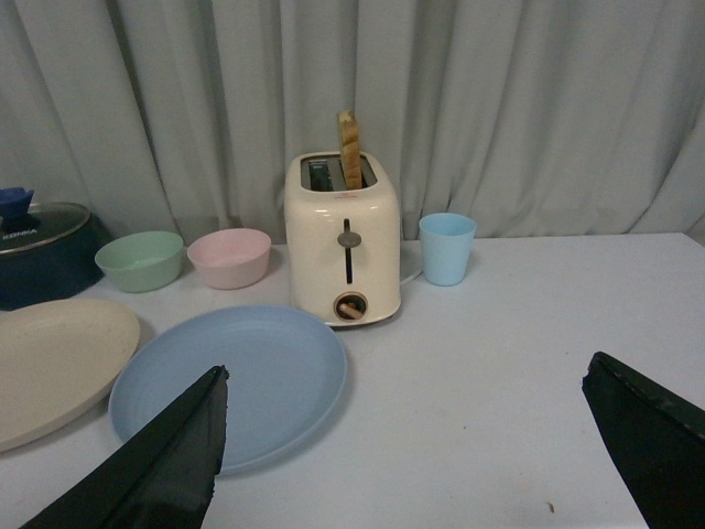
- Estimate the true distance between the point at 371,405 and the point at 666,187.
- 599 millimeters
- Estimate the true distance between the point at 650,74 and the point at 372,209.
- 454 millimeters
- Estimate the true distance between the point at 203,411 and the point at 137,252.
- 657 millimeters
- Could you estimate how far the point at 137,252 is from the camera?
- 667 millimeters
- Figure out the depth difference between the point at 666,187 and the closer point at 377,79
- 110 millimeters
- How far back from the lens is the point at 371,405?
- 431 millimeters
